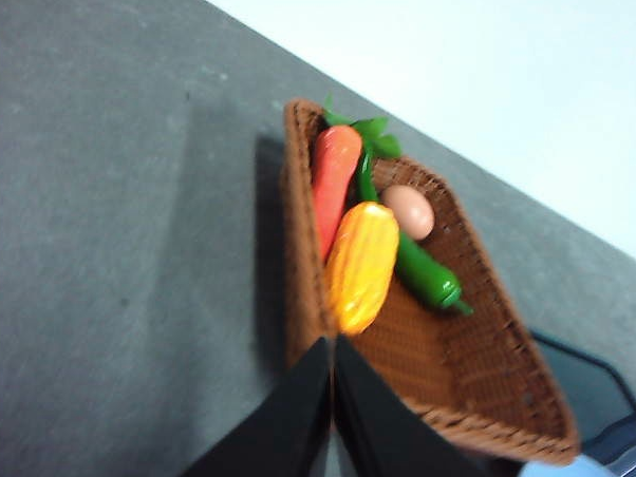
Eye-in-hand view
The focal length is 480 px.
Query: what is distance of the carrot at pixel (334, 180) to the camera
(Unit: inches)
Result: 14.5 inches
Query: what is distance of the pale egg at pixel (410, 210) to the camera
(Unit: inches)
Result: 17.5 inches
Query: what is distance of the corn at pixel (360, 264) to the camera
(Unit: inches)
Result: 12.0 inches
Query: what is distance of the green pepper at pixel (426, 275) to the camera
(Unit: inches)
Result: 15.1 inches
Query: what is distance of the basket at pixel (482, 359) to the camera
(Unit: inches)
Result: 13.9 inches
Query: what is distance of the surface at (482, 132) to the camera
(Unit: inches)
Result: 33.0 inches
